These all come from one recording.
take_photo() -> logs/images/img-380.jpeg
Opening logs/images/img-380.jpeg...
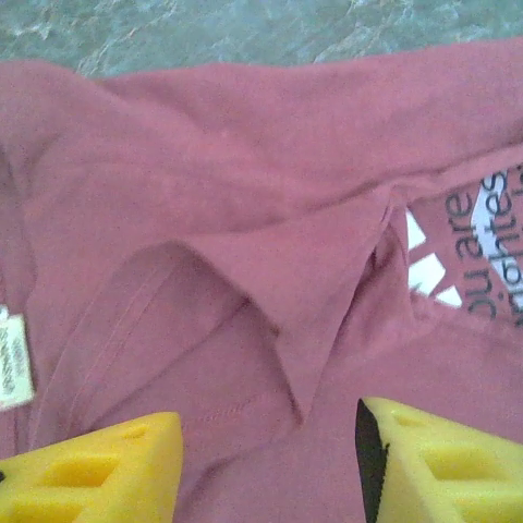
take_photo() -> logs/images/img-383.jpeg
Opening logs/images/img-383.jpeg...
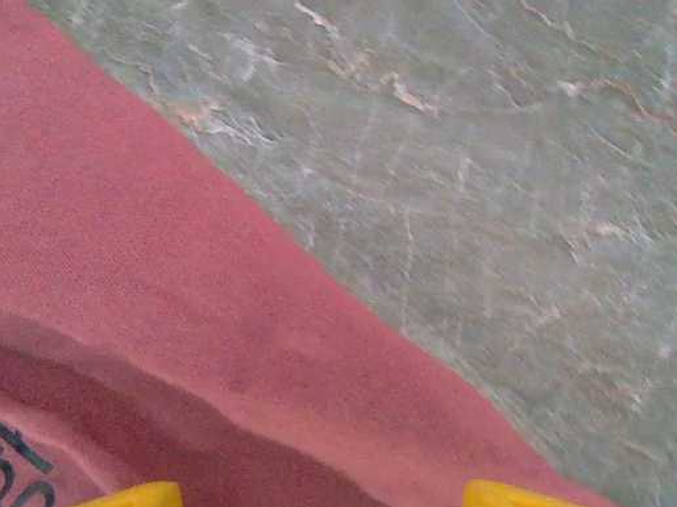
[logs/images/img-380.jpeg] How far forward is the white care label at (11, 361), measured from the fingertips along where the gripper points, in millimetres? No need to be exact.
87 mm along the approach axis.

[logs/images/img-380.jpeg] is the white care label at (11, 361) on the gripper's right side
nope

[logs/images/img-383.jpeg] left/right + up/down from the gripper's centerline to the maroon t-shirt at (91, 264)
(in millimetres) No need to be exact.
It needs 54 mm left and 30 mm up.

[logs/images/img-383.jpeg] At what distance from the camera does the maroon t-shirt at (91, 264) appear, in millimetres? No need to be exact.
About 119 mm from the camera.

